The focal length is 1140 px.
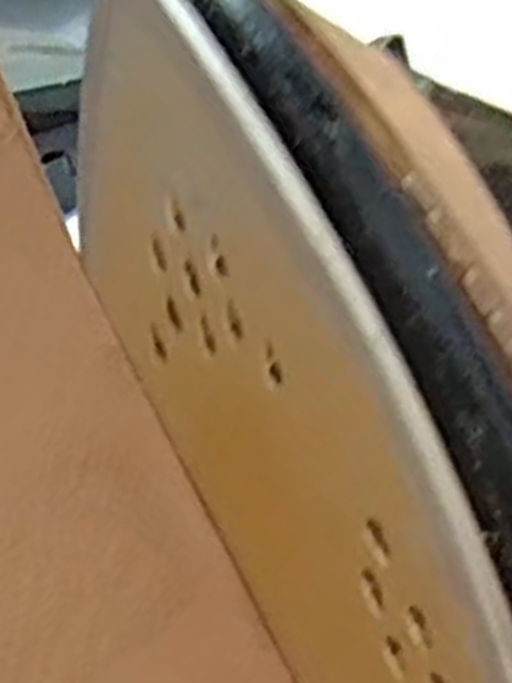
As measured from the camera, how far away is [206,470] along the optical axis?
0.623ft

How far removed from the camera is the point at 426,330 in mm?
147

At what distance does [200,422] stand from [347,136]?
62 millimetres

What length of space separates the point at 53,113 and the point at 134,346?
1.326 feet

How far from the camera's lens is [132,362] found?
19.0 centimetres

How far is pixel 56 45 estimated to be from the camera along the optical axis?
672mm

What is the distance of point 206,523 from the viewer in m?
0.188

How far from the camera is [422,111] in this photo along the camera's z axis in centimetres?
16.9

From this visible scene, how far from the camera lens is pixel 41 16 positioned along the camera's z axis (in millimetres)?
671

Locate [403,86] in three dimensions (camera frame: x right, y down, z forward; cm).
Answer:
(2.2, -3.8, 16.9)

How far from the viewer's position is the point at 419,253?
148mm

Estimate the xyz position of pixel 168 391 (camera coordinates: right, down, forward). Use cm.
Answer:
(-1.4, 0.8, 19.0)

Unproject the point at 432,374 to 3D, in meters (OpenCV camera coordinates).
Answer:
(0.023, 0.004, 0.146)

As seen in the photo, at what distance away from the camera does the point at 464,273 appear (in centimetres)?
15.3
